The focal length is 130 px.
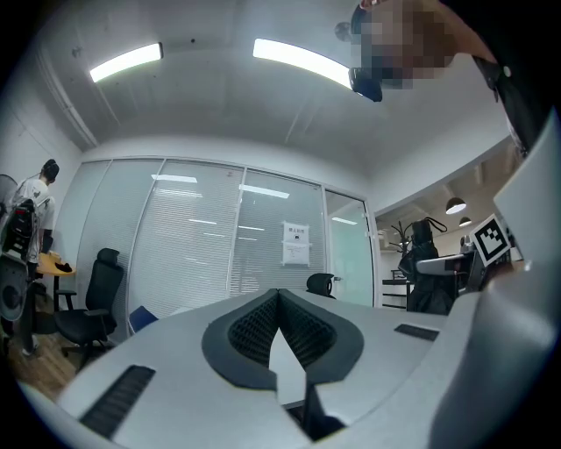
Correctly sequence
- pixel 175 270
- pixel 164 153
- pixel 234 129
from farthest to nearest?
pixel 234 129 > pixel 164 153 > pixel 175 270

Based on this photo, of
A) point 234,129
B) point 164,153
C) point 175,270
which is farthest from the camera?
point 234,129

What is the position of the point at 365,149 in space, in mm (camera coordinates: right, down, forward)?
(1771, -1570, 2202)

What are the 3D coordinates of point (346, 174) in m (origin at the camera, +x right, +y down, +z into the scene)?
(1.171, -0.891, 2.074)

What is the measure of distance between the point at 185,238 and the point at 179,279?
15.71 inches

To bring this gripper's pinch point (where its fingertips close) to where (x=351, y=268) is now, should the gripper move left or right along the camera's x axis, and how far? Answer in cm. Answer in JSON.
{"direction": "right", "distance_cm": 99.4}

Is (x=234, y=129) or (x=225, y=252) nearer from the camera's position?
(x=225, y=252)

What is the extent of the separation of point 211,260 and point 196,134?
1743mm

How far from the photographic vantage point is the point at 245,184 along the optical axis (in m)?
1.482

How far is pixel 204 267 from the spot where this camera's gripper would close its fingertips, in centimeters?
128.1

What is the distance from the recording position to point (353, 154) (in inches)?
91.43

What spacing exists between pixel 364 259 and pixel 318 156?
1778 millimetres

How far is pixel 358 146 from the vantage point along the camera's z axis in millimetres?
2188

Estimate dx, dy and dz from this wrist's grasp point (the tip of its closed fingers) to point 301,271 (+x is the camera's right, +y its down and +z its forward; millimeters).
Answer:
(229, 442, 1279)

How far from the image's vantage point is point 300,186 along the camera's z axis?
5.611 feet

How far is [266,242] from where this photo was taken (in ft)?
4.490

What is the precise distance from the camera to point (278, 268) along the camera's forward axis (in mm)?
1326

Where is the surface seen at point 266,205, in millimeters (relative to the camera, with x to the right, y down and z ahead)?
(-142, -233, 1486)

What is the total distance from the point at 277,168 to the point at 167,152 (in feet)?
4.895

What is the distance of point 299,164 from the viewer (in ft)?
5.938

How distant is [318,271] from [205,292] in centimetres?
120.4

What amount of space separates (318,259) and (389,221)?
1.741 meters

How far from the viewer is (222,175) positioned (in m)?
1.431

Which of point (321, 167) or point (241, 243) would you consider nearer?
point (241, 243)

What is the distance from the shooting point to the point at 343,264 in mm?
1618

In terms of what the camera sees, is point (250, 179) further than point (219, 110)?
No

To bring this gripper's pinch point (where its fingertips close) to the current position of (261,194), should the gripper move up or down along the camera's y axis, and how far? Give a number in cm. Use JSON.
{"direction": "up", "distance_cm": 42.5}
